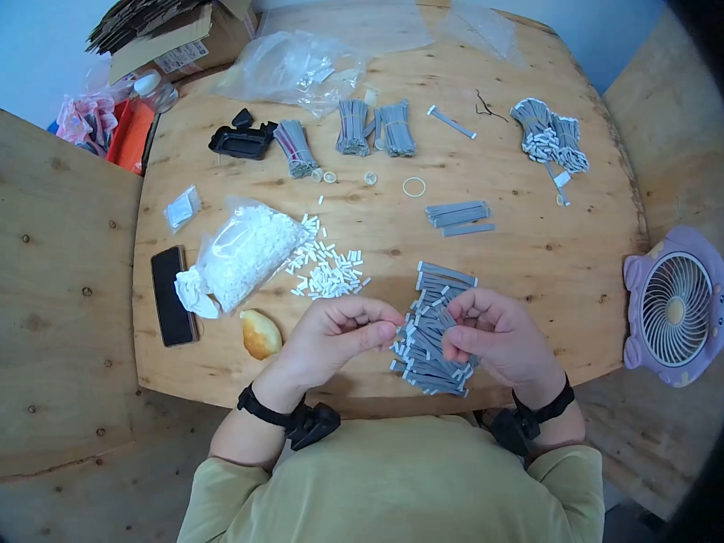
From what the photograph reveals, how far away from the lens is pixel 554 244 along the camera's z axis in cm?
37.3

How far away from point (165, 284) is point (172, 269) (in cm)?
2.9

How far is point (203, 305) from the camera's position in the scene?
0.370 metres

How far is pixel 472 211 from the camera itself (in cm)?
37.6

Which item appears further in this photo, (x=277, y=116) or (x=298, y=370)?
(x=277, y=116)

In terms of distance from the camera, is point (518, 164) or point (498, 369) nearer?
point (498, 369)

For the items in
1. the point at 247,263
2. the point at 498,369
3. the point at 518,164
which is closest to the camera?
the point at 498,369

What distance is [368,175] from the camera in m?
0.388

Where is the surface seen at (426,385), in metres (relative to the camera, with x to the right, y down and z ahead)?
(0.091, 0.155, 0.353)

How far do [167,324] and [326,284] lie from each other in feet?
0.919

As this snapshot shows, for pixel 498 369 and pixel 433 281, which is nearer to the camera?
pixel 498 369

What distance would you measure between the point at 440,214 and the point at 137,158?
24.18 inches

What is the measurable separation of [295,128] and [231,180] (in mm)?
139

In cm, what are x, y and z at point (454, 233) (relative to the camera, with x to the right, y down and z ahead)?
(13.4, -5.3, 38.0)

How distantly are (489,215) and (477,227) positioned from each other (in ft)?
0.096

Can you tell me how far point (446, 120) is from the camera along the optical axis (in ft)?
1.314

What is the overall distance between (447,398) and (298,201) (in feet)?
1.195

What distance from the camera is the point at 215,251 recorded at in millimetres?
327

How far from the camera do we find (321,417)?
0.858 ft

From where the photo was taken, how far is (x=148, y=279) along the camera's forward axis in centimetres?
40.0

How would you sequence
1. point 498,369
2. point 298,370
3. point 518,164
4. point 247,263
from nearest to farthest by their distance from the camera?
point 498,369
point 298,370
point 247,263
point 518,164

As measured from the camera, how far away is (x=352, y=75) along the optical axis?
1.335 feet

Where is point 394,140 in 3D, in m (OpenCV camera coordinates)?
(0.051, -0.188, 0.368)
